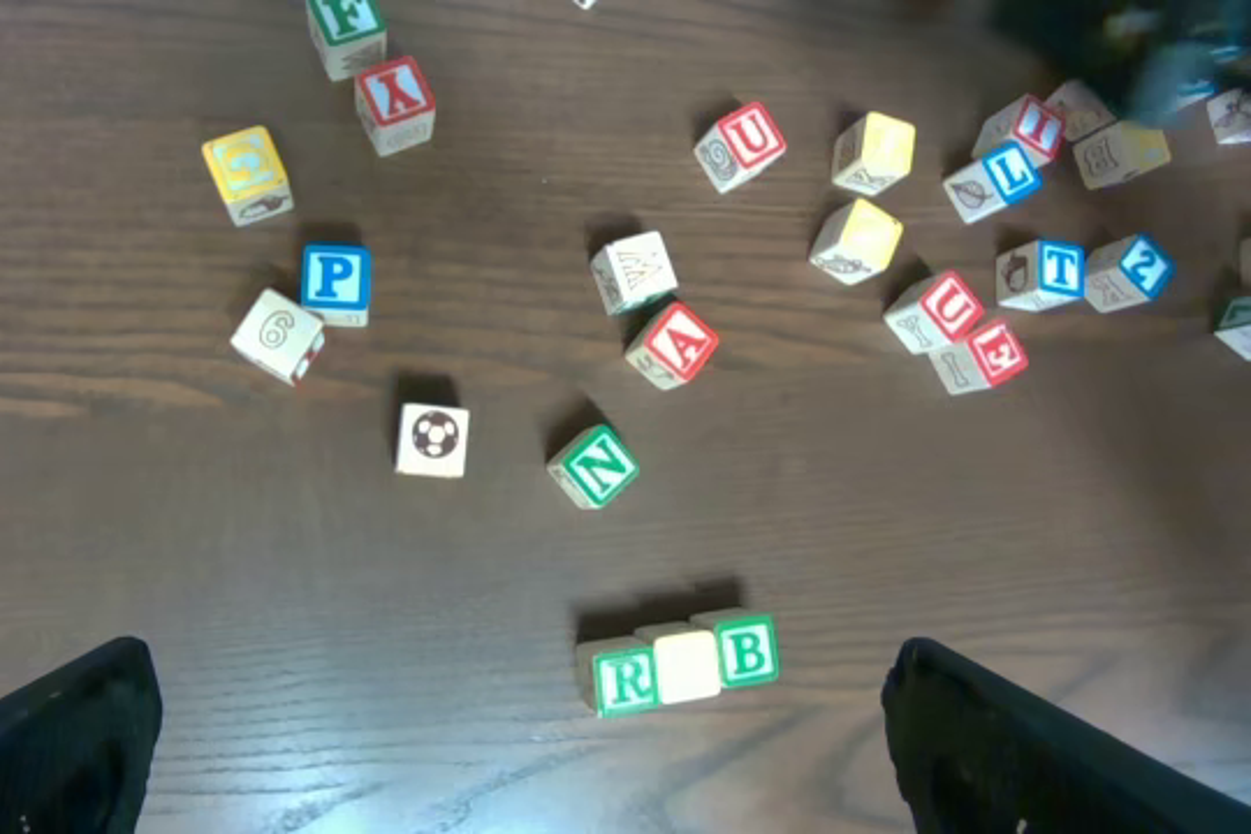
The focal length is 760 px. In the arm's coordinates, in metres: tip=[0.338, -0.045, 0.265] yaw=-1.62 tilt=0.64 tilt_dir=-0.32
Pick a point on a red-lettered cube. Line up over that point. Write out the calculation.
Red-lettered cube: at (677, 344)
Where the gripper would land: (397, 576)
Offset right in the picture ≈ 0.129 m
Offset up in the picture ≈ 0.112 m
Picture right, in the arm's axes = (cos(yaw), sin(yaw)) = (cos(-1.62), sin(-1.62)) = (-0.049, -0.999)
Picture up, in the arm's axes = (-sin(yaw), cos(yaw)) = (0.999, -0.049)
Move = offset right × picture right + offset up × picture up = 0.129 × (-0.049, -0.999) + 0.112 × (0.999, -0.049) = (0.106, -0.134) m
Target = tip + move = (0.338, -0.045) + (0.106, -0.134) = (0.444, -0.179) m
Distance to move = √(0.106² + (-0.134)²) = 0.171 m
Lined up already (within 0.02 m)? 0.171 ≥ 0.02, so no
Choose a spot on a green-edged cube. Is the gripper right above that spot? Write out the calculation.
Green-edged cube: at (594, 466)
Where the gripper would land: (397, 576)
Offset right in the picture ≈ 0.088 m
Offset up in the picture ≈ 0.051 m
Picture right, in the arm's axes = (cos(yaw), sin(yaw)) = (cos(-1.62), sin(-1.62)) = (-0.049, -0.999)
Picture up, in the arm's axes = (-sin(yaw), cos(yaw)) = (0.999, -0.049)
Move = offset right × picture right + offset up × picture up = 0.088 × (-0.049, -0.999) + 0.051 × (0.999, -0.049) = (0.047, -0.090) m
Target = tip + move = (0.338, -0.045) + (0.047, -0.090) = (0.385, -0.135) m
Distance to move = √(0.047² + (-0.090)²) = 0.102 m
Lined up (within 0.02 m)? 0.102 ≥ 0.02, so no
